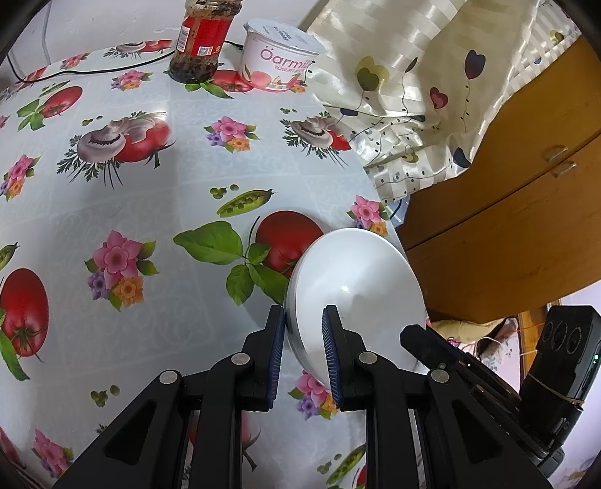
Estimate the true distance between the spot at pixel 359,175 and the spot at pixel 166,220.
22.1 centimeters
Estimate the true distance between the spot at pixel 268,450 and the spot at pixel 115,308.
14.9 centimeters
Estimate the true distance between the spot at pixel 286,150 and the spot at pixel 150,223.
16.0 centimeters
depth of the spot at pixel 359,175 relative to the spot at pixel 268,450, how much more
15.4 centimeters
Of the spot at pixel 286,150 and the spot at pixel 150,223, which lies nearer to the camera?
The spot at pixel 150,223
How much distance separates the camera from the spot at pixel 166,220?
16.1 centimeters
